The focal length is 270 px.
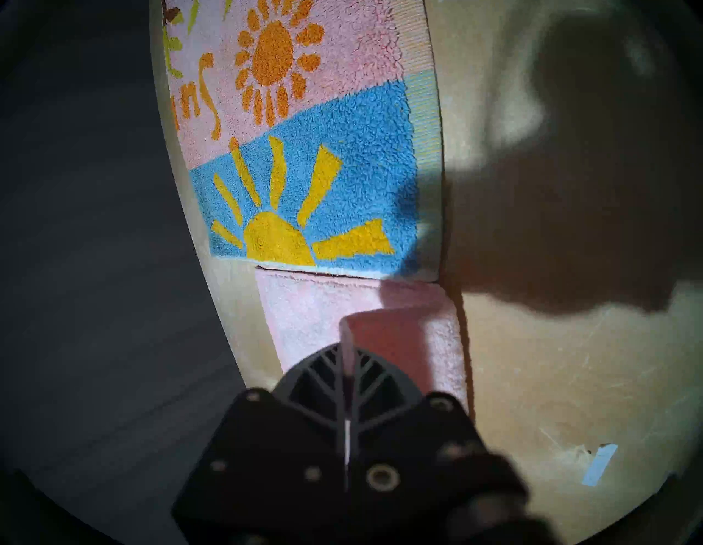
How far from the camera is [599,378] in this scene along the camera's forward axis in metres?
0.107

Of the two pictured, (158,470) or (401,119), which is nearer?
(401,119)

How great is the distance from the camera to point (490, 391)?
0.153m

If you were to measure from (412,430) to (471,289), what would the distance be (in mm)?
97

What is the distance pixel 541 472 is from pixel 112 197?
40.89 inches

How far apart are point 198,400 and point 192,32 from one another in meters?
1.099

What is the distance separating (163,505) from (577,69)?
1.476 m

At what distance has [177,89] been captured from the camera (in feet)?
0.825

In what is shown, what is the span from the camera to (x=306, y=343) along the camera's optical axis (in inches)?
10.38

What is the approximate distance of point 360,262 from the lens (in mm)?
171

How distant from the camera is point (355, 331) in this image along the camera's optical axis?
0.418ft

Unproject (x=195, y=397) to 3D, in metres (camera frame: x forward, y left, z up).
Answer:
(0.920, 0.567, -0.472)

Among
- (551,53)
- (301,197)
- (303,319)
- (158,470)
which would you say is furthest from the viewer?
(158,470)

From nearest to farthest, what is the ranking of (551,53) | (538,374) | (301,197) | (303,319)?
(551,53) → (538,374) → (301,197) → (303,319)

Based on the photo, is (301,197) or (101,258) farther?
(101,258)

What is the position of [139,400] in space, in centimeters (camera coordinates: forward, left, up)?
(77.8, 70.0, -43.7)

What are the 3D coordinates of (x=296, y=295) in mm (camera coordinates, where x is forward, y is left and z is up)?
(250, 48, -24)

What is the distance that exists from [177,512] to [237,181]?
245 millimetres

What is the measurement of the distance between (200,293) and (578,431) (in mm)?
1042

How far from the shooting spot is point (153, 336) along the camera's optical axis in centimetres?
81.6

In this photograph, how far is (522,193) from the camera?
10.8 cm

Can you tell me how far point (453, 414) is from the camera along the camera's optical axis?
0.222 ft

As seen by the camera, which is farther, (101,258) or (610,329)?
(101,258)
